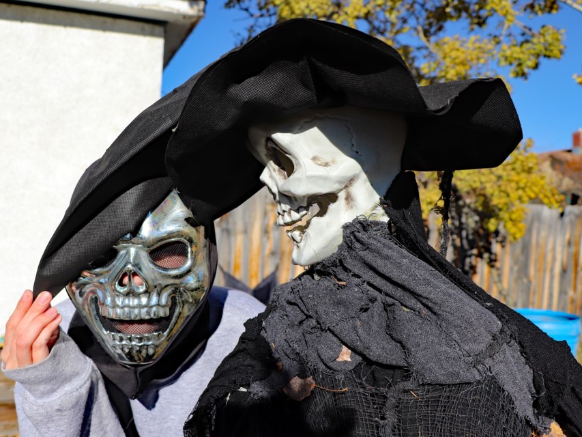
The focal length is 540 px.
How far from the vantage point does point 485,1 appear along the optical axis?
211 inches

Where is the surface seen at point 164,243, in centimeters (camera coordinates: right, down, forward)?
(-42, 8, 177)

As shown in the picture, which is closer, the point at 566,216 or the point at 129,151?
the point at 129,151

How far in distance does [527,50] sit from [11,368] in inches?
206

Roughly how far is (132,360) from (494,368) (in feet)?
3.71

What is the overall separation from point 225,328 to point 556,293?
6.85 meters

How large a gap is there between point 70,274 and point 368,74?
1.17 meters

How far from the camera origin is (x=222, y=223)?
223 inches

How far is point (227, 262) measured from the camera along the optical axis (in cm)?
571

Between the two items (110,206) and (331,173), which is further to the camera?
(110,206)

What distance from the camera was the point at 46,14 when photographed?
140 inches

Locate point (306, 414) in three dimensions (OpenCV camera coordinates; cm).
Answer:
(4, 46, 127)

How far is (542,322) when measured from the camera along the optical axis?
13.3 feet

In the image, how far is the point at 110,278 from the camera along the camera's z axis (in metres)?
1.73

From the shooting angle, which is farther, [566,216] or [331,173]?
[566,216]

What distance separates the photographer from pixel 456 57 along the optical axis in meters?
5.08

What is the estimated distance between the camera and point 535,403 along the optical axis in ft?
3.80

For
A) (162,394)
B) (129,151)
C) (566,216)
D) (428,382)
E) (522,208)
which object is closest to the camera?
(428,382)

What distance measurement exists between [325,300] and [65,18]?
3.16 m

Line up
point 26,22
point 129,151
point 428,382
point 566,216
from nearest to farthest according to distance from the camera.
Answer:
point 428,382 → point 129,151 → point 26,22 → point 566,216

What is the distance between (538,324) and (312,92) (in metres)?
3.31

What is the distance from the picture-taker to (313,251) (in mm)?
1349

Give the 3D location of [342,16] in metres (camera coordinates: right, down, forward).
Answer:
(0.53, -2.05, 5.45)
